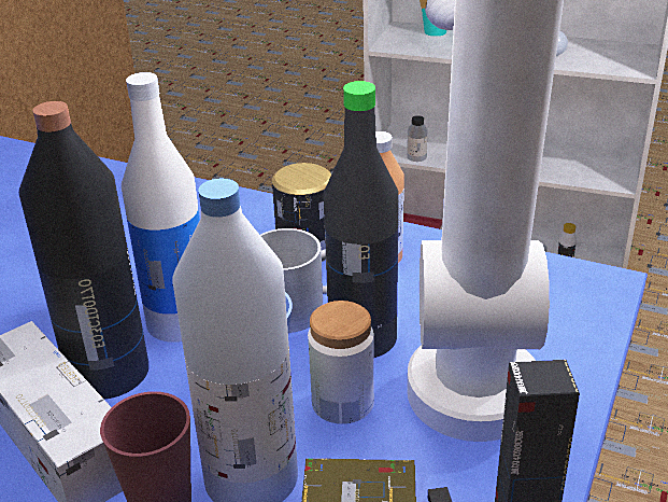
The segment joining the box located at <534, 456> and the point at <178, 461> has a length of 11 inches.
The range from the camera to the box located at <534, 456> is 27 inches.
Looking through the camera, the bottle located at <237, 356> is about 28 inches away.
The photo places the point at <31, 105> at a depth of 87 inches.
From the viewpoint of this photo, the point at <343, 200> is 34 inches away.
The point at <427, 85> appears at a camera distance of 90 inches.
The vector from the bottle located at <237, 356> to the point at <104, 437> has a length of 5 inches.
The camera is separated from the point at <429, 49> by 81 inches.
